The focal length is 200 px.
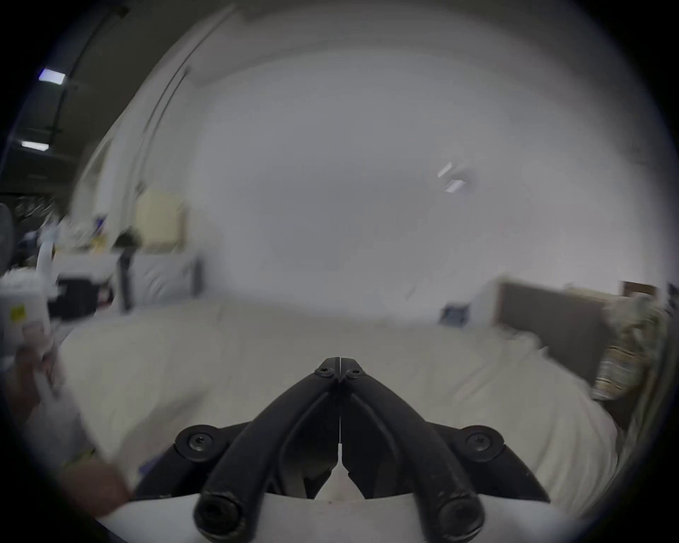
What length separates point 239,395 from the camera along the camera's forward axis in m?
0.390

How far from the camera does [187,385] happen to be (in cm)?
36.2

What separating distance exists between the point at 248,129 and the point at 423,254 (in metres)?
1.760

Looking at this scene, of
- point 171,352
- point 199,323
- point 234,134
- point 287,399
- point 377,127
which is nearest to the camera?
point 287,399

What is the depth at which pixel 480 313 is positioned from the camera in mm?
1070

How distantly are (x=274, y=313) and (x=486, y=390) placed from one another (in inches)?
40.02

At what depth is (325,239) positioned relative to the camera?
1.260m

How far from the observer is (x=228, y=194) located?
1.411 meters

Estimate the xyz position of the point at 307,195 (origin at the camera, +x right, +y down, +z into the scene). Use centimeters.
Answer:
(-21.3, -51.0, 127.5)

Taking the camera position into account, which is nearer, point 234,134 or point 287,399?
point 287,399

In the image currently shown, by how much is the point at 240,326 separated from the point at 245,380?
15.77 inches

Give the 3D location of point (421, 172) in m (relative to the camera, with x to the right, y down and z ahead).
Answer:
(0.528, -0.635, 1.121)

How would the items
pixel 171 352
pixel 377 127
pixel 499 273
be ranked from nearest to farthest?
pixel 171 352 → pixel 499 273 → pixel 377 127

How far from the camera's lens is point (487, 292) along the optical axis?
41.51 inches

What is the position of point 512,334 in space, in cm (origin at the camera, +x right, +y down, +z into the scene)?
(92.0, 33.3, 77.2)

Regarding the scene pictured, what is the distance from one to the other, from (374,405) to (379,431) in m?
0.013

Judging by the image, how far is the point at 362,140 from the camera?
118.8 centimetres

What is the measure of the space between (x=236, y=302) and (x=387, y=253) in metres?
1.004

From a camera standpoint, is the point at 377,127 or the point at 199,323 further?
the point at 377,127

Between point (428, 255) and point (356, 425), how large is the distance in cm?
120.0

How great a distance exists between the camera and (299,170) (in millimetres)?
1281

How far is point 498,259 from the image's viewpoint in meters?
1.029

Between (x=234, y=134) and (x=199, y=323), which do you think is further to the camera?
(x=234, y=134)
